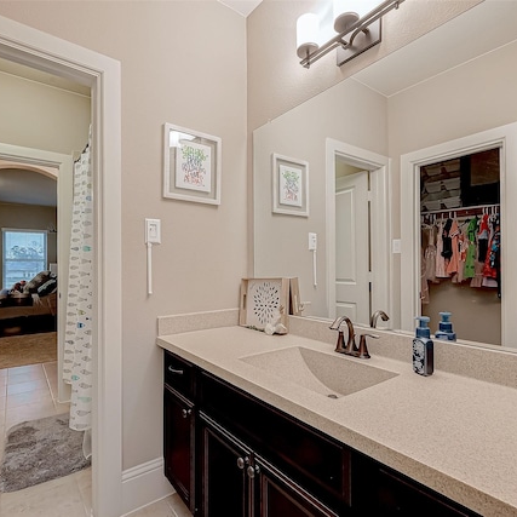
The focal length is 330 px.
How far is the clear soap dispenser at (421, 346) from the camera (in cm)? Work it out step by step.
Opposite edges: (423, 316), (423, 376)
Physical size ≈ 19.7 cm
Size in the image = 376 - 316 = 60 px
Depth = focal length * physical size / size in the image = 330 * 19.7 / 60 = 108.3 cm
